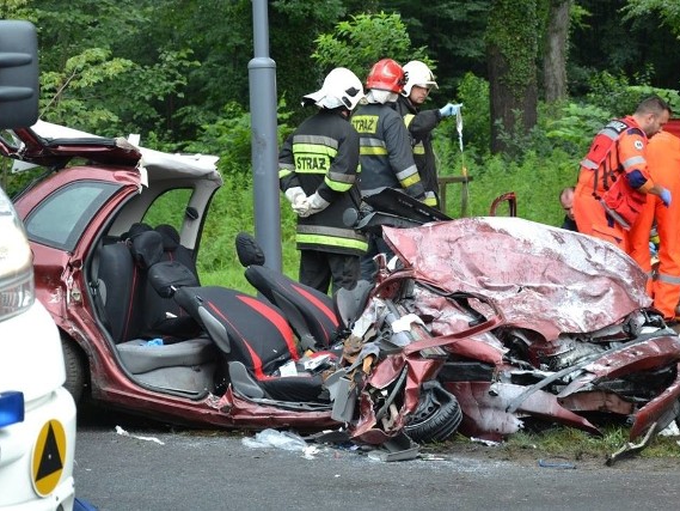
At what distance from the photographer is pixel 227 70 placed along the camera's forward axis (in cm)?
3268

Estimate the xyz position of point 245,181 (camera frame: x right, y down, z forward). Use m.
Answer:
(-1.28, -1.00, 24.60)

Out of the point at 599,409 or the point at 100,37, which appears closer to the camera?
the point at 599,409

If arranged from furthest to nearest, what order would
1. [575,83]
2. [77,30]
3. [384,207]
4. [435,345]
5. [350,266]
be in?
1. [575,83]
2. [77,30]
3. [350,266]
4. [384,207]
5. [435,345]

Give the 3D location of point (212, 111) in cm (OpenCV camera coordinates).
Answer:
(-233, -262, 3321)

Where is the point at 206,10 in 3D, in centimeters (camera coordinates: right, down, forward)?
(-232, -424, 3148)

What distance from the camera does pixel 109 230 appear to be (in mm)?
10627

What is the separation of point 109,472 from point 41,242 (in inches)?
69.5

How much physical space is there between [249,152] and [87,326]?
16.6 m

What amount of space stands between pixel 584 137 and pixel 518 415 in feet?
33.3

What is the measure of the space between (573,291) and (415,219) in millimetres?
1207

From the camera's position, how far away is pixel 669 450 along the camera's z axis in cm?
938

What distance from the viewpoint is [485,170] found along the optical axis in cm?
2473

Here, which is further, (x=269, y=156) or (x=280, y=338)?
(x=269, y=156)

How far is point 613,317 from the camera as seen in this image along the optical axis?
9781mm

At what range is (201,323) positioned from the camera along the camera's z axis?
32.3ft

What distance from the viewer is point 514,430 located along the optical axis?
9335 millimetres

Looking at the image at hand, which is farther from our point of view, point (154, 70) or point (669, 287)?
point (154, 70)

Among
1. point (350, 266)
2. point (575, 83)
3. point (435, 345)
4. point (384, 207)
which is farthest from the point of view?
point (575, 83)

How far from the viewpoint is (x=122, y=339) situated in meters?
10.5

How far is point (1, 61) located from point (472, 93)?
2969 centimetres

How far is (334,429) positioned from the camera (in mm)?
9457

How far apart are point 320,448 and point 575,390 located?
52.3 inches
